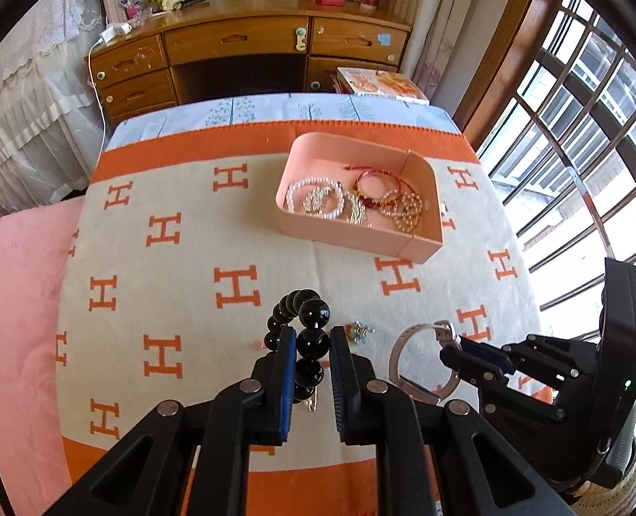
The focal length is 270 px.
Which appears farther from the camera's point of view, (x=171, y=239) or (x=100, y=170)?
(x=100, y=170)

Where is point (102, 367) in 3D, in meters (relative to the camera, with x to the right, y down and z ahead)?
(-0.239, 0.120, 0.207)

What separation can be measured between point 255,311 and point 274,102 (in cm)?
35.9

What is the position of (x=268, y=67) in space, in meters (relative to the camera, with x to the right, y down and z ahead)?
(-0.171, -0.695, 0.780)

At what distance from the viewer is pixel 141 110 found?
795 millimetres

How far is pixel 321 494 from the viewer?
0.606 ft

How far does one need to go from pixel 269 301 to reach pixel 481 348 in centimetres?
19.9

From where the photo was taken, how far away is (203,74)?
763 millimetres

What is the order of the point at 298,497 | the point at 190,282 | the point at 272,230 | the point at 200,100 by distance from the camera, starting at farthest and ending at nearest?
the point at 200,100 → the point at 272,230 → the point at 190,282 → the point at 298,497

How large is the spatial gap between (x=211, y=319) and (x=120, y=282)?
130 millimetres

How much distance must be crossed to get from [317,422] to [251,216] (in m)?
0.234

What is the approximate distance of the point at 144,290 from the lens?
0.251 m

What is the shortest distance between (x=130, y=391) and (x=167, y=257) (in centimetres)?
15.8

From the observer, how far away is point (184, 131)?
36.1 centimetres

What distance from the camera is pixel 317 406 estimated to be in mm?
225

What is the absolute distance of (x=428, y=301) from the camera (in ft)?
0.921

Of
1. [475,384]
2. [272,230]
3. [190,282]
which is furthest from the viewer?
[272,230]

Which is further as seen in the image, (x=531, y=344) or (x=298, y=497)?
(x=298, y=497)

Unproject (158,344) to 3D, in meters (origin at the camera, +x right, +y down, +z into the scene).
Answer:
(-0.165, 0.089, 0.230)

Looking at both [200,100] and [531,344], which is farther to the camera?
[200,100]

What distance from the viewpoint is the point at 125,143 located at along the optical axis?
34.5 centimetres

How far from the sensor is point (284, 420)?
0.213 feet
